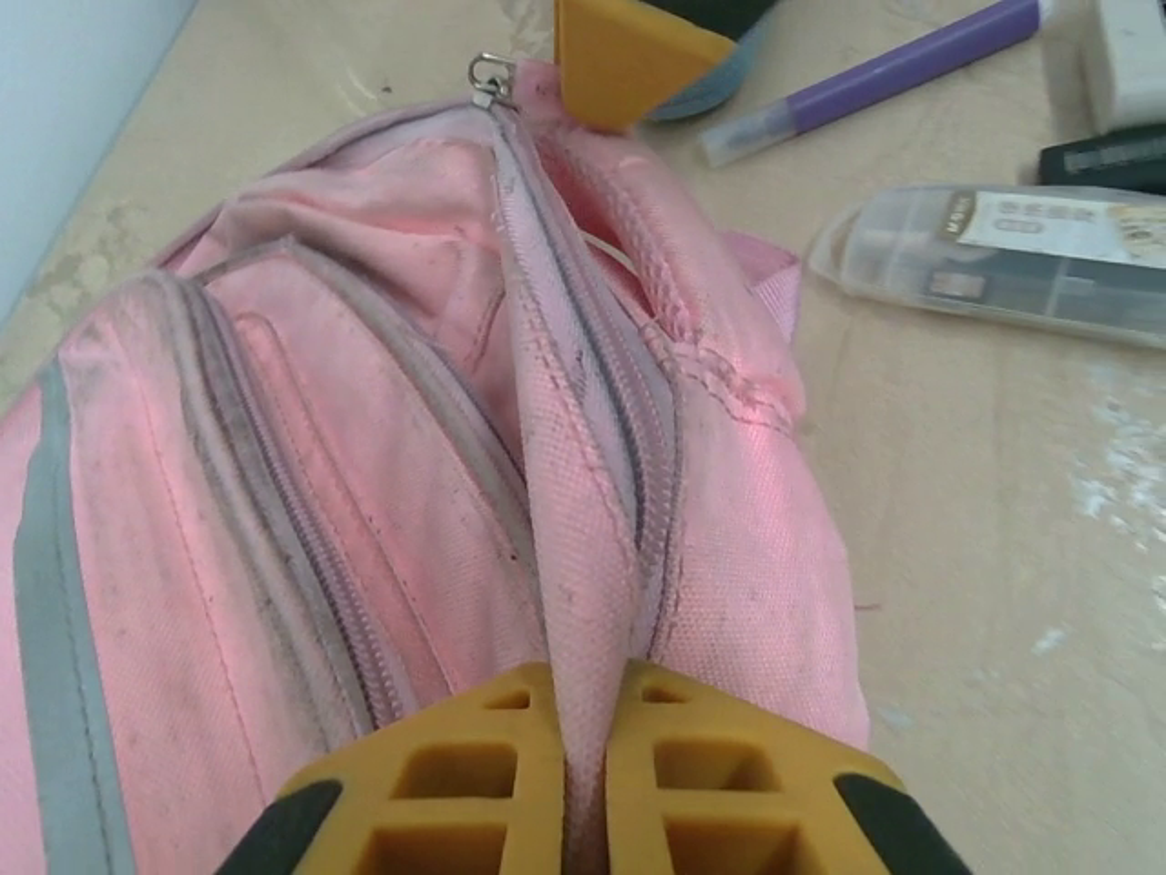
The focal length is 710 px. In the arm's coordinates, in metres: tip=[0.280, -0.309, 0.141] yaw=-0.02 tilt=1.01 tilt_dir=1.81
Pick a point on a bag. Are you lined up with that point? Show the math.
Bag: at (439, 418)
Spot straight below the gripper: (748, 761)
Offset right in the image ≈ -0.036 m
Offset up in the image ≈ 0.057 m
Image right, in the arm's axes = (cos(yaw), sin(yaw)) = (cos(-0.02), sin(-0.02)) = (1.000, -0.020)
Image up, in the arm's axes = (-sin(yaw), cos(yaw)) = (0.020, 1.000)
Move = offset right × image right + offset up × image up = -0.036 × (1.000, -0.020) + 0.057 × (0.020, 1.000) = (-0.035, 0.058) m
Goal = tip + move = (0.280, -0.309) + (-0.035, 0.058) = (0.245, -0.251) m
Length of the move = √((-0.035)² + 0.058²) = 0.068 m
Lined up (within 0.02 m)? 0.068 ≥ 0.02, so no
